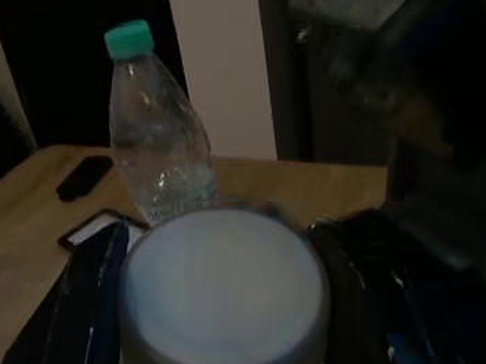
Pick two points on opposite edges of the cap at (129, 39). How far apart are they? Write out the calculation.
Physical span ~ 3.1 cm
Edges: (107, 47), (151, 33)
Span in the image = sqrt((151 - 107)**2 + (47 - 33)**2) = 46 px
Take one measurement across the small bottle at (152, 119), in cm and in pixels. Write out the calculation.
Physical span ~ 6.0 cm
Edges: (110, 141), (188, 102)
Span in the image = sqrt((188 - 110)**2 + (141 - 102)**2) = 87 px
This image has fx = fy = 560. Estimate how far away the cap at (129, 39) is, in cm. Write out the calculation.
Depth = focal length * physical span / span in the image = 560 * 3.1 / 46 = 37.7 cm
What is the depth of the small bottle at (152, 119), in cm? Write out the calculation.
Depth = focal length * physical span / span in the image = 560 * 6.0 / 87 = 38.6 cm
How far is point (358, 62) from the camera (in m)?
0.107
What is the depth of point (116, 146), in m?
0.394
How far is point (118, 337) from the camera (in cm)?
8.8
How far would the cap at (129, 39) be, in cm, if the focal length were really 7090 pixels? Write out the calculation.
Depth = focal length * physical span / span in the image = 7090 * 3.1 / 46 = 477.8 cm
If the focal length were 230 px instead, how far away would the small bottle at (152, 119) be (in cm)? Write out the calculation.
Depth = focal length * physical span / span in the image = 230 * 6.0 / 87 = 15.9 cm
